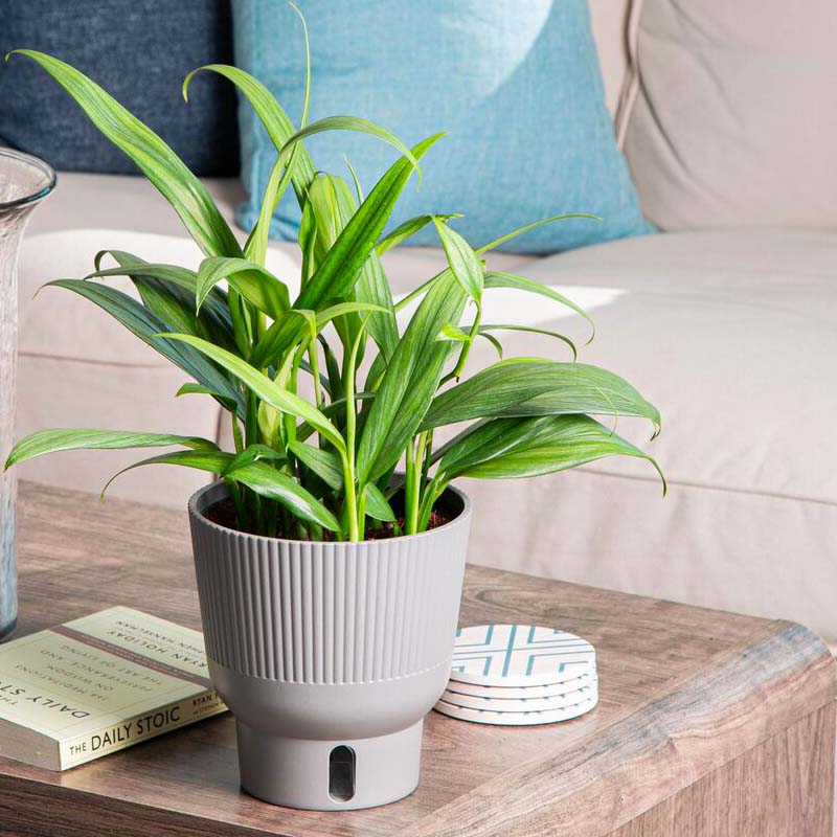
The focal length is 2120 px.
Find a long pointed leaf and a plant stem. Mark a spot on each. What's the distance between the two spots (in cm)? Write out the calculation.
Long pointed leaf: at (539, 393), depth ≈ 114.5 cm
Plant stem: at (349, 438), depth ≈ 112.5 cm
Offset across the image ≈ 10.5 cm
Depth offset = 114.5 - 112.5 = 2.0 cm
Straight-line distance = sqrt(offset across the image^2 + depth offset^2) = sqrt(10.5^2 + 2.0^2) = 10.7 cm
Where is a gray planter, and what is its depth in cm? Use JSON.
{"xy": [327, 653], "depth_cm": 110.8}
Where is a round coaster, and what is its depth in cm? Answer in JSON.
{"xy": [515, 716], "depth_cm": 129.0}
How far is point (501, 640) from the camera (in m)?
1.379
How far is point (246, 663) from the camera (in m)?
1.122
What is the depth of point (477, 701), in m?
1.293
